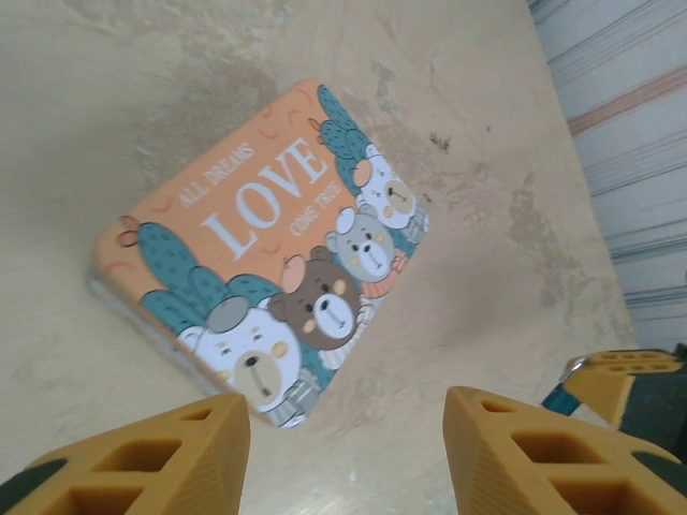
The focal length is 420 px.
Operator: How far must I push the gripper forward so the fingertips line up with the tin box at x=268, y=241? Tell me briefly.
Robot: 13.0 cm forward.
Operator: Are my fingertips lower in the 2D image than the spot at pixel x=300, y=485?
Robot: No.
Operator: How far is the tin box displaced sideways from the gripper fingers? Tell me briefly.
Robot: 3.9 cm to the left, approximately.
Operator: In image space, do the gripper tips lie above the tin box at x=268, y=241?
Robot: No.
